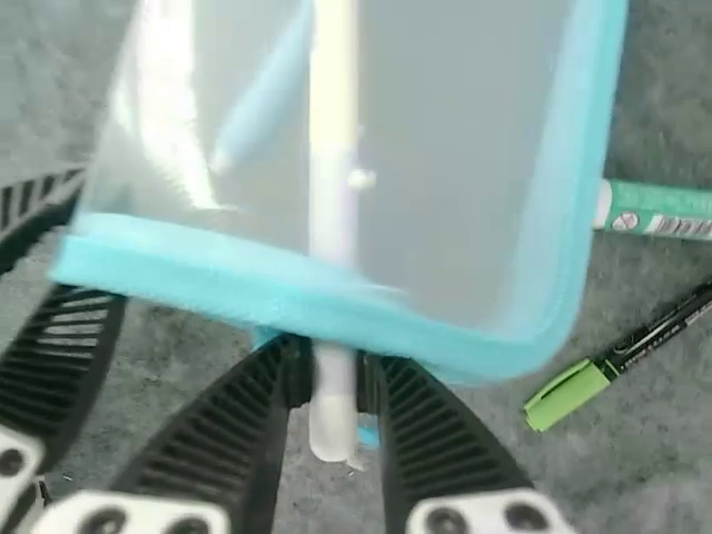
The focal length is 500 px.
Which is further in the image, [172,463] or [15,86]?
[15,86]

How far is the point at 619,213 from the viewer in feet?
0.654

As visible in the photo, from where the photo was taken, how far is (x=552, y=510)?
0.077 meters

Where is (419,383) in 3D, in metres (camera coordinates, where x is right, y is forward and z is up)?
(0.012, 0.112, -0.026)

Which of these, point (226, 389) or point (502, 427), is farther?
point (502, 427)

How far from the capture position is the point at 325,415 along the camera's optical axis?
5.02 inches

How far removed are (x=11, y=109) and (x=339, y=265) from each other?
17.3 cm

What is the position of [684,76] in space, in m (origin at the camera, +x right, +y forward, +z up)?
(0.128, 0.202, 0.077)

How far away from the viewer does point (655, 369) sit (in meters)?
0.236

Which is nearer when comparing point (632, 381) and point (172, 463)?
point (172, 463)

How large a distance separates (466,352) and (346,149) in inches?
2.44

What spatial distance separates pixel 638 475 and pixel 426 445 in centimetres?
21.3

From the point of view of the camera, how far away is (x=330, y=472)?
0.253 meters

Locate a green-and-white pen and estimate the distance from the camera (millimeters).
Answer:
(656, 210), 200 millimeters

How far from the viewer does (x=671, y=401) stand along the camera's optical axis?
9.46 inches

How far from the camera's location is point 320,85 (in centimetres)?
12.9

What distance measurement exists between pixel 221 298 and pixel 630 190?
0.533ft

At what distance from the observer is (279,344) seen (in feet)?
0.401
